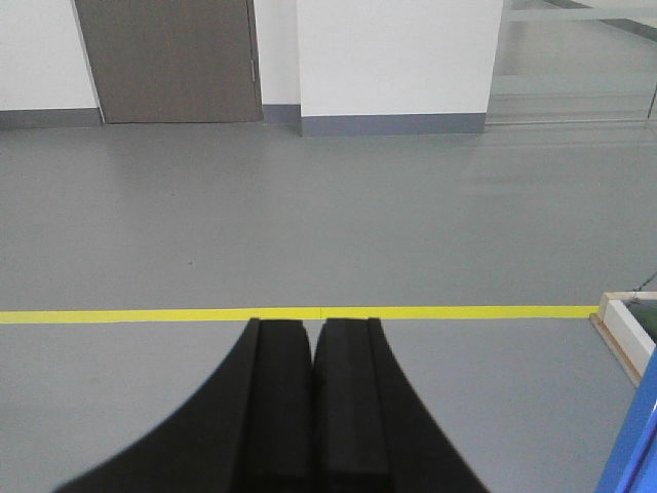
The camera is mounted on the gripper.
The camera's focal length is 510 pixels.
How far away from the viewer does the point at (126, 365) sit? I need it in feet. Somewhere near 4.3 feet.
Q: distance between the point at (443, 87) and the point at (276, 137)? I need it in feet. Around 2.9 feet.
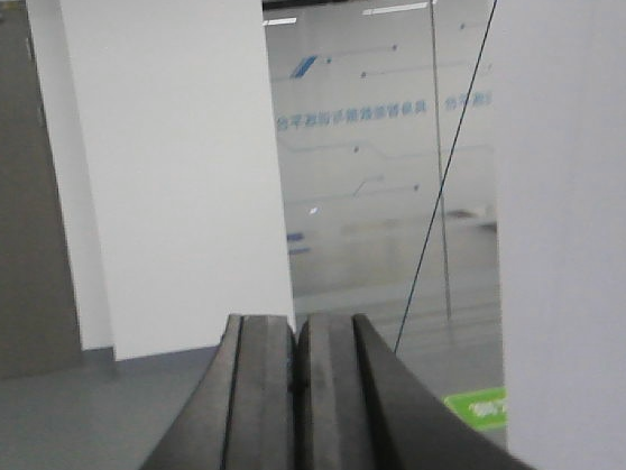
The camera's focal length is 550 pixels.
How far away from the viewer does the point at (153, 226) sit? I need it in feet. Somewhere near 9.6 feet.
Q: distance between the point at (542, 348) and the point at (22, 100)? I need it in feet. Around 9.3 feet.
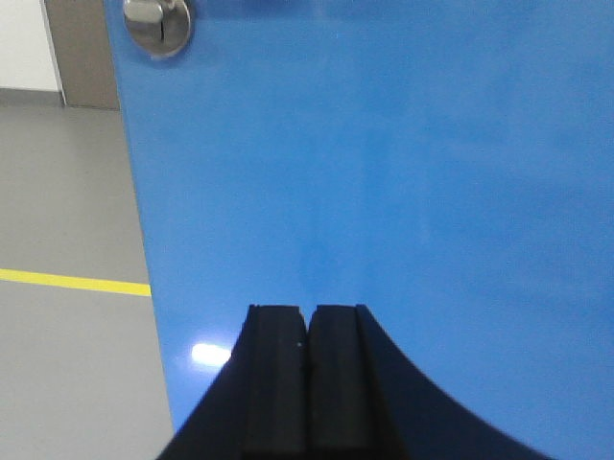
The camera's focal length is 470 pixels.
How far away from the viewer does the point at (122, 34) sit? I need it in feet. Somewhere near 1.2 feet.
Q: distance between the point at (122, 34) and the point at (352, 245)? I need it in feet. Around 0.8 feet.
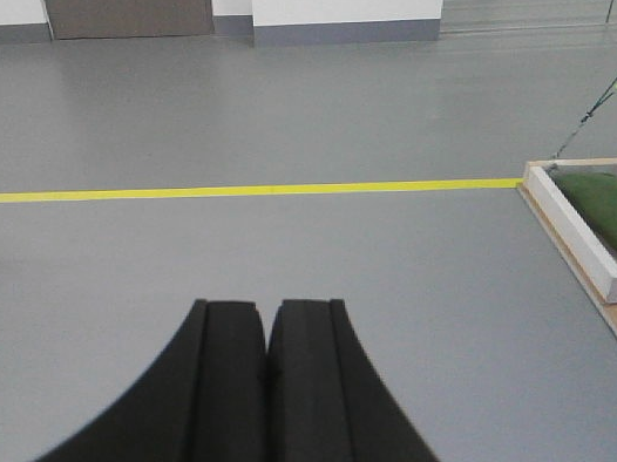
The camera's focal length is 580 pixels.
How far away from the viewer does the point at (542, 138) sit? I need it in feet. Somewhere near 6.8 feet.
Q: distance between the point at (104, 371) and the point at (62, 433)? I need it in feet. Around 0.5 feet.
